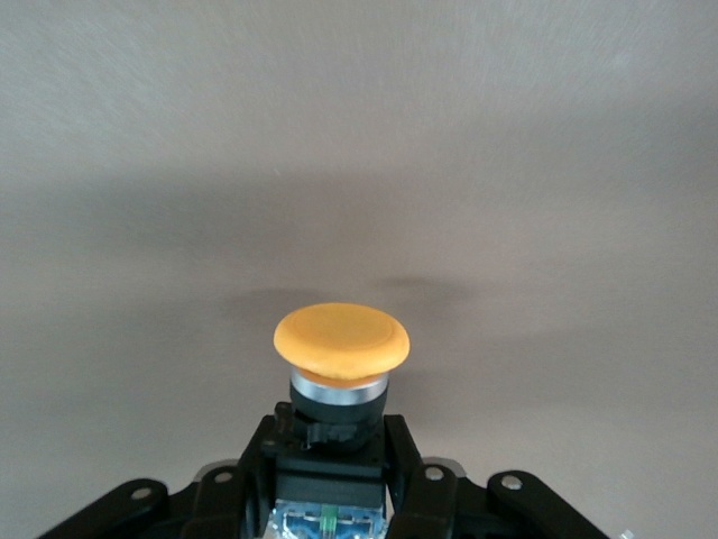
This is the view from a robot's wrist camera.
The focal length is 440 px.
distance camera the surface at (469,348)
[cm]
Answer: 18.4 centimetres
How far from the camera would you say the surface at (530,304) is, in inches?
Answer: 6.9 inches
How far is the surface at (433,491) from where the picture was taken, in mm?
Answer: 108 millimetres
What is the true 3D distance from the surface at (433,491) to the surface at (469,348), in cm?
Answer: 8.4 centimetres
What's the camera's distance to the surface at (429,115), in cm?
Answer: 15.1 centimetres
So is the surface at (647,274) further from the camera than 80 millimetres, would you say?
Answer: yes
